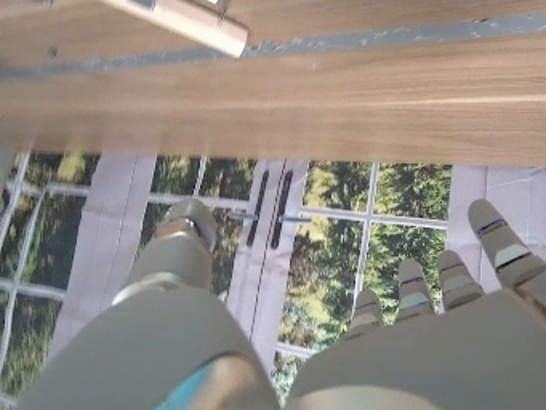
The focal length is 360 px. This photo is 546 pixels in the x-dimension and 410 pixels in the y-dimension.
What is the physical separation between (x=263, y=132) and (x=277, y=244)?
164mm

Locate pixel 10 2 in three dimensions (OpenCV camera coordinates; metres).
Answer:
(-0.227, -0.165, 0.383)

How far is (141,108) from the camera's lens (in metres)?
0.546

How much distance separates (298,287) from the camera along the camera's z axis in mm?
542

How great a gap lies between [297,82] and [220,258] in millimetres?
339

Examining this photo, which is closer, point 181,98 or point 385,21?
point 385,21

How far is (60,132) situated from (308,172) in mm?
480

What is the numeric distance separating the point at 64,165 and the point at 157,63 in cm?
57.1

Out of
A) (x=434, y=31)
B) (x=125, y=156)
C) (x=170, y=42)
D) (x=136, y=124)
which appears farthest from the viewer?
(x=125, y=156)

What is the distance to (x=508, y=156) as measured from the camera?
38.6cm

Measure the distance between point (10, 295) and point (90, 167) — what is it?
0.299 meters

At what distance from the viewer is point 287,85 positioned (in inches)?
15.00

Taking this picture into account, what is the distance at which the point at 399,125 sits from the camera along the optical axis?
391 millimetres

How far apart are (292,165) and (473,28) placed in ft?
1.260

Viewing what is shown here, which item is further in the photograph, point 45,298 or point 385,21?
point 45,298

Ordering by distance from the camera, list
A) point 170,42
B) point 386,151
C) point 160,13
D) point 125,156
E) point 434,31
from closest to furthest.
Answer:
1. point 434,31
2. point 160,13
3. point 170,42
4. point 386,151
5. point 125,156

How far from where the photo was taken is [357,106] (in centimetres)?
38.0

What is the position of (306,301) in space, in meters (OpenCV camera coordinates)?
(0.053, 0.134, 0.530)

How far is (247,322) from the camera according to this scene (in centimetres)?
56.7

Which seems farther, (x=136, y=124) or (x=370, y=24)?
(x=136, y=124)

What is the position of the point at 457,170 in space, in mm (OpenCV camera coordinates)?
(263, -46, 470)

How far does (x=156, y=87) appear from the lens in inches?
18.46

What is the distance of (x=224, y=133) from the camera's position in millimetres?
556
